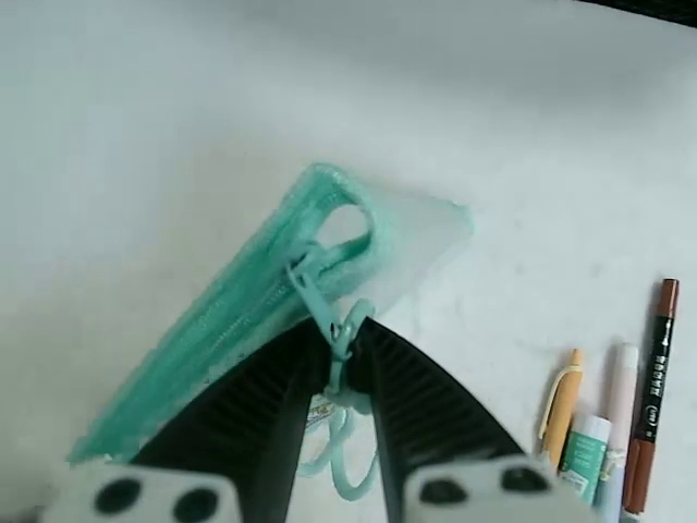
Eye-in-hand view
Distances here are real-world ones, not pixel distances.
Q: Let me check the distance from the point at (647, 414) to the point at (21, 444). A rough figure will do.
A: About 0.37 metres.
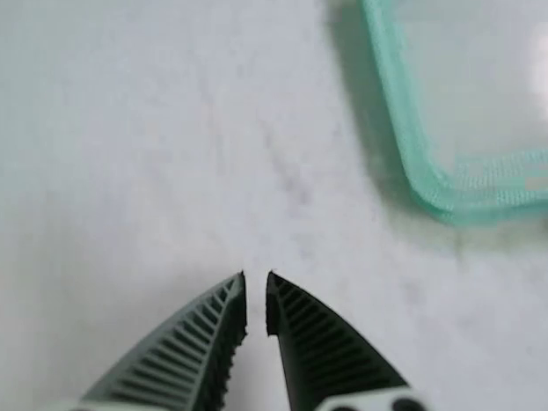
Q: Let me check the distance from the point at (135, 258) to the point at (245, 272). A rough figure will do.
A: About 0.05 metres.
